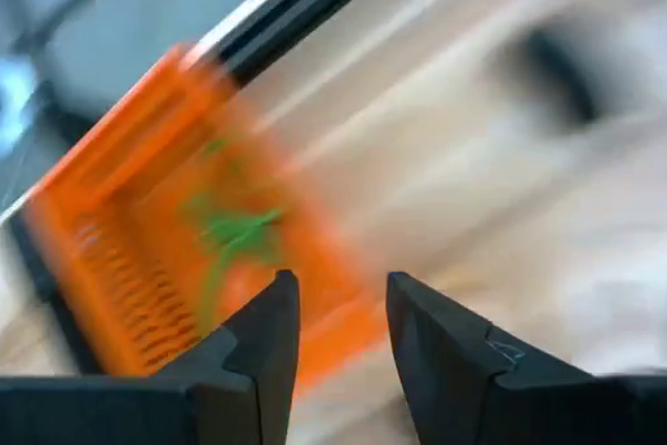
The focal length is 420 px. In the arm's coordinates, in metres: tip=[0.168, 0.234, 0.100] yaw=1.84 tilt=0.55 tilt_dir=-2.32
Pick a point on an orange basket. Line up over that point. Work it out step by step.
Orange basket: at (171, 151)
Spot straight below the gripper: (392, 277)
Offset right in the picture: about -0.118 m
Offset up in the picture: about 0.069 m
Picture right, in the arm's axes = (cos(yaw), sin(yaw)) = (cos(1.84), sin(1.84)) = (-0.266, 0.964)
Picture up, in the arm's axes = (-sin(yaw), cos(yaw)) = (-0.964, -0.266)
Move = offset right * picture right + offset up * picture up = -0.118 * (-0.266, 0.964) + 0.069 * (-0.964, -0.266) = (-0.035, -0.132) m
Target = tip + move = (0.168, 0.234) + (-0.035, -0.132) = (0.133, 0.102) m
Distance to move = sqrt((-0.035)^2 + (-0.132)^2) = 0.137 m
Lined up before moving (within 0.02 m)? 0.137 >= 0.02, so no
